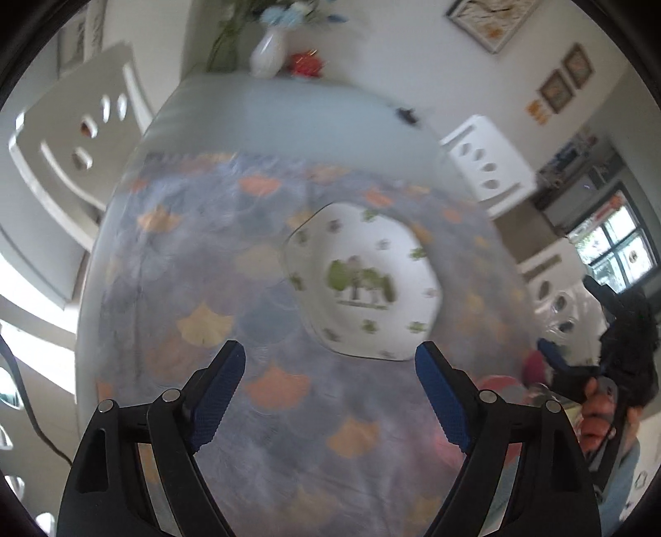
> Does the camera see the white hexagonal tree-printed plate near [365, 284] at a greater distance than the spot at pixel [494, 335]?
no
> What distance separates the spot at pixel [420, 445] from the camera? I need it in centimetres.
It's roughly 22.5 centimetres from the lens.
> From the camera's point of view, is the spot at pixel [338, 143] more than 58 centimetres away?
no
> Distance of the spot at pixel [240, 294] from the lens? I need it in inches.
It's roughly 9.4 inches from the lens.
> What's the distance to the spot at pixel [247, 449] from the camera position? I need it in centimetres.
17.3 centimetres from the camera.
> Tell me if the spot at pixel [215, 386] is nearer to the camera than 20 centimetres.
yes
